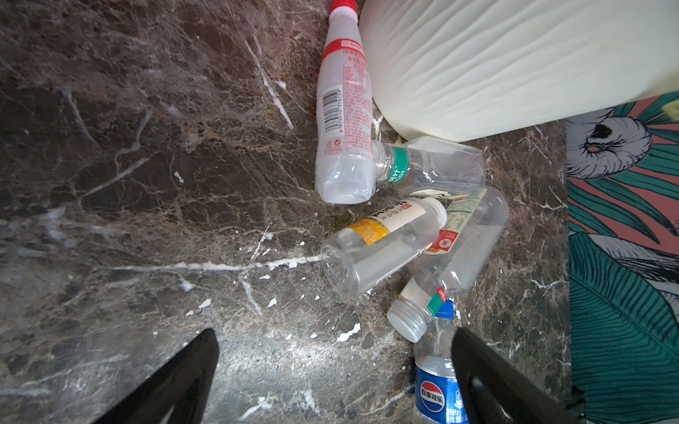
> As the frame is displayed, does the blue-label bottle seen at [437, 385] sit down or up from the red-cap bottle seen at [343, 110]?
down
> Which side of the yellow-label bottle seen at [378, 242] are the jaws on in the picture, left or right?
left
> Please indicate whether the blue-label bottle seen at [437, 385] is to the left or right of the robot's gripper in the image.
right
> Would the gripper fingertips undershoot the blue-label bottle seen at [437, 385] given a forward move of 50 mm?
yes
> For reaching the red-cap bottle seen at [343, 110], does the yellow-label bottle seen at [378, 242] go up or down in the picture?
up
> After the gripper moves 300 mm in its pointing direction, are the fingertips beyond the point level with the yellow-label bottle seen at [378, 242]?
yes
